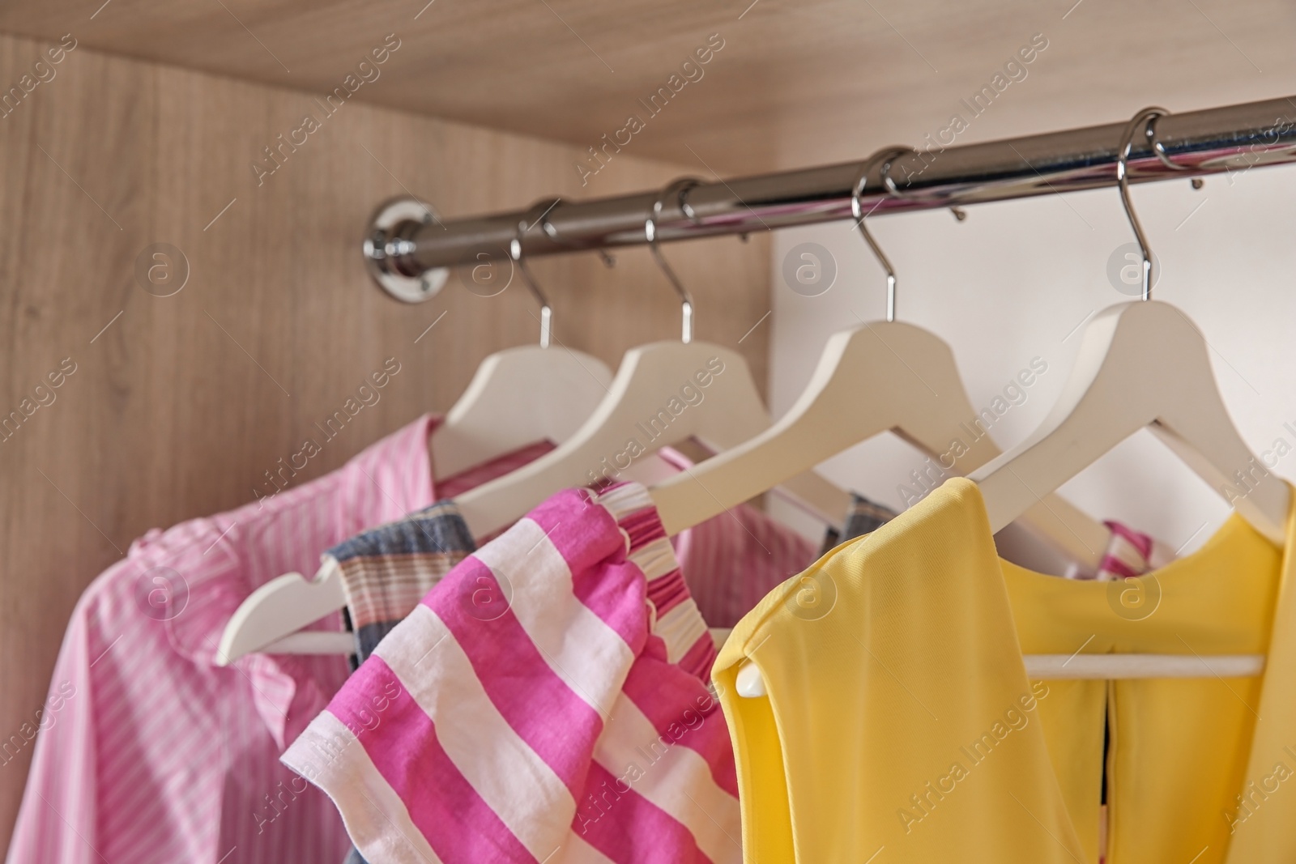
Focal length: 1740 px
Depth reading at the plaid fabric garment seen at x=397, y=569? No need to be exact. 74 cm.
Need to know how long the hanger metal hook seen at x=1124, y=179 is before moving on. No need to be exact. 8 cm.
If you measured straight from the white wooden hanger seen at x=1105, y=414 to the hanger metal hook seen at x=1124, y=179 with a ruler, what would you get? No need to be exact. 10 cm.
